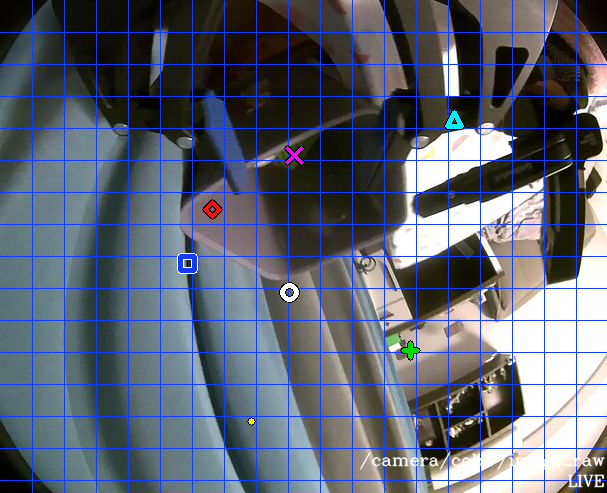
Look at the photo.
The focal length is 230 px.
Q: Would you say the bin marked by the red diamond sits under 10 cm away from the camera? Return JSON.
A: {"result": false}
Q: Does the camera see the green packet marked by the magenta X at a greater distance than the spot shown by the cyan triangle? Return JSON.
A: {"result": true}
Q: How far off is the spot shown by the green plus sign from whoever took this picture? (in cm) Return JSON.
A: {"result_cm": 168.5}
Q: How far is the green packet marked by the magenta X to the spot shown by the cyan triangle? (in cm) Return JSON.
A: {"result_cm": 38.8}
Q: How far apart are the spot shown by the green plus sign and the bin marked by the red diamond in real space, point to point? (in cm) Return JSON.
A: {"result_cm": 197.6}
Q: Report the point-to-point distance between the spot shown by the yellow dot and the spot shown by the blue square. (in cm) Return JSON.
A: {"result_cm": 17.9}
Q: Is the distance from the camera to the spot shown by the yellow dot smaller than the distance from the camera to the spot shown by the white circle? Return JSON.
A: {"result": true}
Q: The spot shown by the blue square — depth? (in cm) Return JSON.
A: {"result_cm": 23.5}
